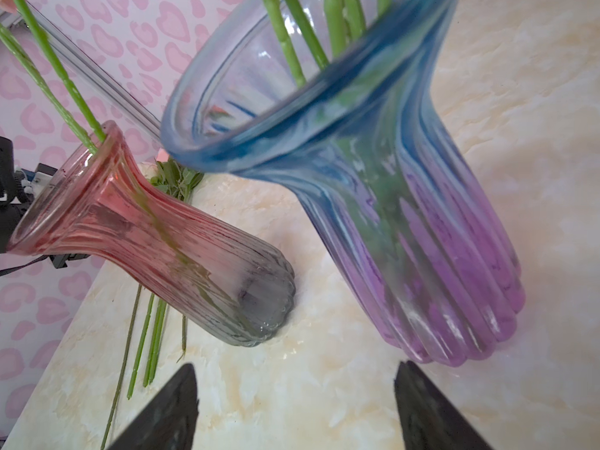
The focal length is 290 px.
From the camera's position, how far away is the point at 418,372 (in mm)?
88

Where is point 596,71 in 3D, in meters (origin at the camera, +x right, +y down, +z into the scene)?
(0.254, -0.124, 0.248)

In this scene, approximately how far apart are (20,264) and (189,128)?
75.7cm

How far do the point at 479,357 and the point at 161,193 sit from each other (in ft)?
0.783

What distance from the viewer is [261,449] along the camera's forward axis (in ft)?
0.834

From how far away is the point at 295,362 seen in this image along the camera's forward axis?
27.4cm

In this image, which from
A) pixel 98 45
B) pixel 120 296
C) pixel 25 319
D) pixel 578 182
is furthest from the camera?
pixel 98 45

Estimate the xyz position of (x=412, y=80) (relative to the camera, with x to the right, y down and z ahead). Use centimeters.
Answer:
(2.5, -3.0, 6.3)

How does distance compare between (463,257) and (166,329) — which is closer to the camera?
(463,257)

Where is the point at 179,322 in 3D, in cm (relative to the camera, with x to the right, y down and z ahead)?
(-16.5, 12.4, 40.0)

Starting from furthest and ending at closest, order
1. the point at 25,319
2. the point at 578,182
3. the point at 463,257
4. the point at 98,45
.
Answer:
the point at 98,45, the point at 25,319, the point at 578,182, the point at 463,257

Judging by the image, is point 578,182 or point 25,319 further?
point 25,319

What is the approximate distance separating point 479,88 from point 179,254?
33.6 cm

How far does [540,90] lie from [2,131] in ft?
2.988

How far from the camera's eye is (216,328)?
0.268 metres

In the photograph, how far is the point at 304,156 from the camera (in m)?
0.068

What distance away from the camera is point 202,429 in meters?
0.296

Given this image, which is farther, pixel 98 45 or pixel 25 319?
pixel 98 45

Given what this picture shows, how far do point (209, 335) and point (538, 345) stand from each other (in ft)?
1.030

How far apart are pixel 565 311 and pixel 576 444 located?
0.068m

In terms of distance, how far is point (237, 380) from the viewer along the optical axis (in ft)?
0.988

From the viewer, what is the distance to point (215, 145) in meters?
0.065

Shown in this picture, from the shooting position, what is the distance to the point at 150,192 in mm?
209
